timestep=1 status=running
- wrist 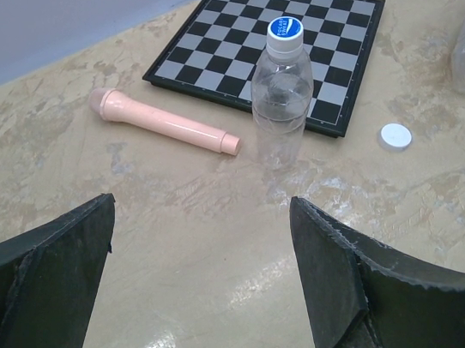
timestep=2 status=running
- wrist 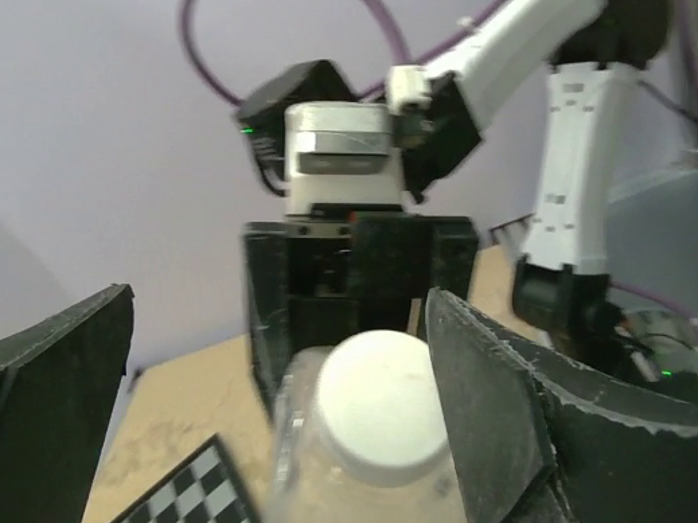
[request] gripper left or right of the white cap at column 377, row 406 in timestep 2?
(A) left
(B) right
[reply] A
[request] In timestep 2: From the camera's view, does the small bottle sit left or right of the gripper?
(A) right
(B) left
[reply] A
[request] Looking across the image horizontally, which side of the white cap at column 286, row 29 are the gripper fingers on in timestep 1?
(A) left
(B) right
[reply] A
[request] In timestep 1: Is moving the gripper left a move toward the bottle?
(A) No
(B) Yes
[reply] A
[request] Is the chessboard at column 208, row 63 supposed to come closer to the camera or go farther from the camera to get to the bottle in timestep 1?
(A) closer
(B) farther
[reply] A
